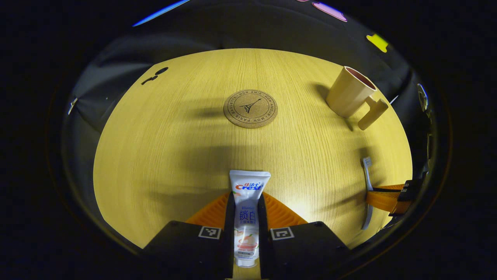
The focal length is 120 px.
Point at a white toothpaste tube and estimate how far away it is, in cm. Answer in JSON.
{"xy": [249, 181], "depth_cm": 12.5}
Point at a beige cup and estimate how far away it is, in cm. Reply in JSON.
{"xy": [344, 101], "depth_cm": 16.1}
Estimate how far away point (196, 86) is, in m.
0.228
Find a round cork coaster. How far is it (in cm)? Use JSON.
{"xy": [251, 107], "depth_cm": 20.0}
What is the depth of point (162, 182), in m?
0.140
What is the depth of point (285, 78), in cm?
24.5
